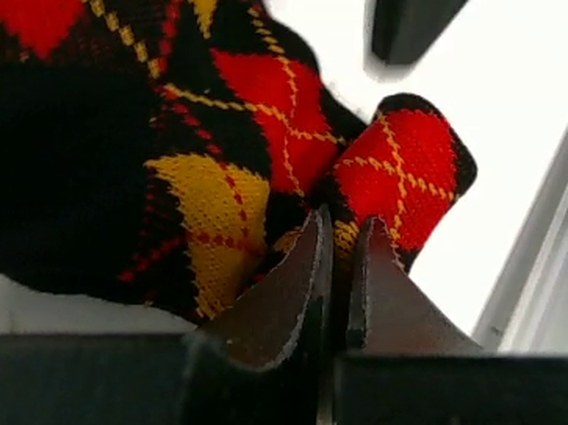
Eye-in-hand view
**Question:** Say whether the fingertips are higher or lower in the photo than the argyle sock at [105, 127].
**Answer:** Lower

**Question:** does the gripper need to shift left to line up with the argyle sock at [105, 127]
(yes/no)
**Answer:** Yes

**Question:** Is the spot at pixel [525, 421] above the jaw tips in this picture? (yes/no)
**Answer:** No

